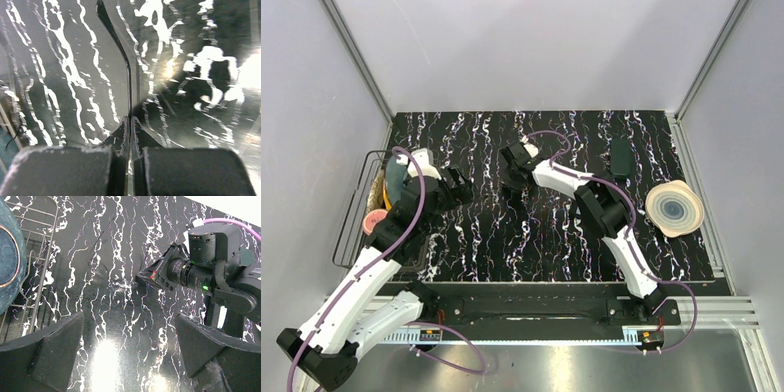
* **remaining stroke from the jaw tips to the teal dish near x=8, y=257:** 13.2cm
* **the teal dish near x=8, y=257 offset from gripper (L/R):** left 20.1cm
